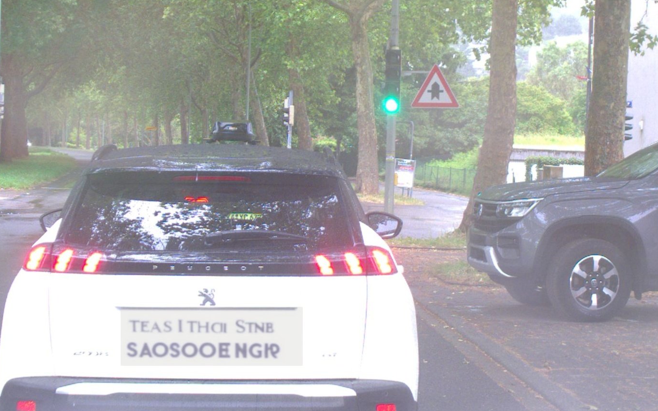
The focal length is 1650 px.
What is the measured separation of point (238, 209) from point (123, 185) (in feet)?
1.64

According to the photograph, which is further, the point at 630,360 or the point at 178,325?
the point at 630,360

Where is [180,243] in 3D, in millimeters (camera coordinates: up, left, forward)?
(-147, 574, 6353)

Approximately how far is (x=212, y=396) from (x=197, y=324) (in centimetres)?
28

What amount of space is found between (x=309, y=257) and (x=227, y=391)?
23.8 inches

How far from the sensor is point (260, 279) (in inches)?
249

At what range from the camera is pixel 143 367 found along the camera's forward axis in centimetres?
631

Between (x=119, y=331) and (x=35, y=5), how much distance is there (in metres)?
51.8

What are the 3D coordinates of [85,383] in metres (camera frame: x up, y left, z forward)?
(-0.69, 0.94, 6.37)

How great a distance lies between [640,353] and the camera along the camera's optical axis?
510 inches

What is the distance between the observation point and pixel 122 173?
20.9 feet

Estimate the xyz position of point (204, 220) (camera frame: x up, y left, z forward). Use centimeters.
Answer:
(-6, 48, 634)

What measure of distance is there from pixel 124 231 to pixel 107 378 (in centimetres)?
57

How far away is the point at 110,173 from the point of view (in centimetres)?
637

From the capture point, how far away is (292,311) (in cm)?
635

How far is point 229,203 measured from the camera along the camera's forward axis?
643 cm

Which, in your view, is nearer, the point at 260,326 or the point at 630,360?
the point at 260,326

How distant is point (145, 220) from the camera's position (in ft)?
20.9

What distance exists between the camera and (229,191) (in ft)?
21.1

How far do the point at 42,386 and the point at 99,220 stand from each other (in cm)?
68

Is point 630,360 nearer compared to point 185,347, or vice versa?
point 185,347
